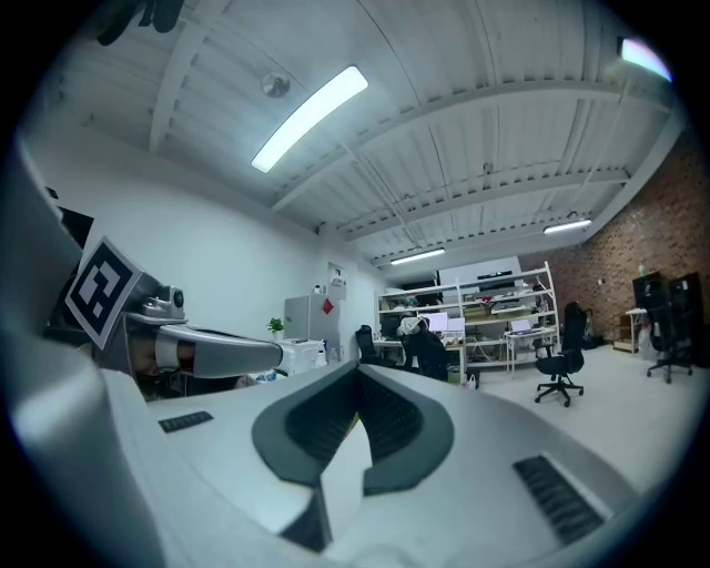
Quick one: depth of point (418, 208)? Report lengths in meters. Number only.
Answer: 2.427
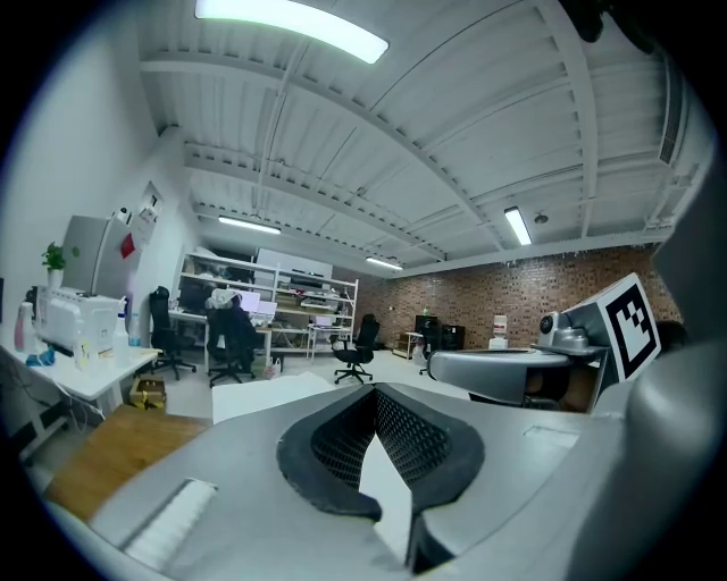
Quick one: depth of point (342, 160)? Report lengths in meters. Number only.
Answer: 1.722
